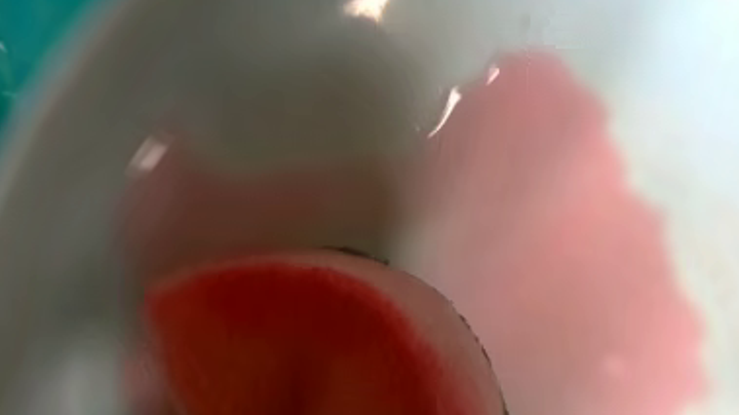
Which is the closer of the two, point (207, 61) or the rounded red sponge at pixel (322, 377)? The rounded red sponge at pixel (322, 377).
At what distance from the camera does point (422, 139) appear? 0.113 m.
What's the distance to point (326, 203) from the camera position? 0.113 m.
